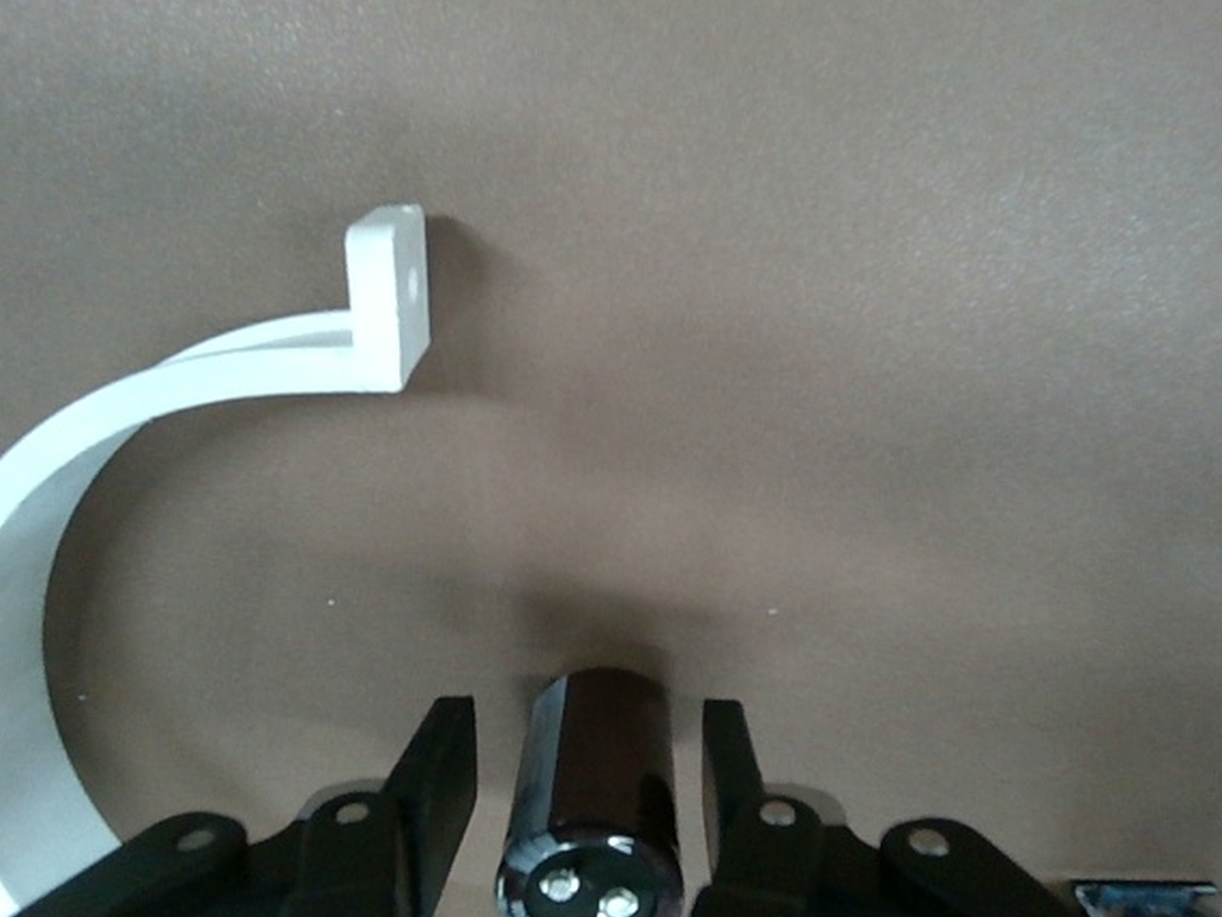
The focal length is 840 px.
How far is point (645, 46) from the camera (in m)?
0.133
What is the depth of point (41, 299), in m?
0.145
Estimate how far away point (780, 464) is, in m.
0.153
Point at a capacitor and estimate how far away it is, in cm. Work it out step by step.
Position in the image: (591, 881)
Edges: (512, 817), (673, 817)
Size in pixels = 673 - 512 = 161 px
Real size ≈ 2.5 cm
Distance from the camera = focal length * real size / size in pixels = 840 * 2.5 / 161 = 13.0 cm
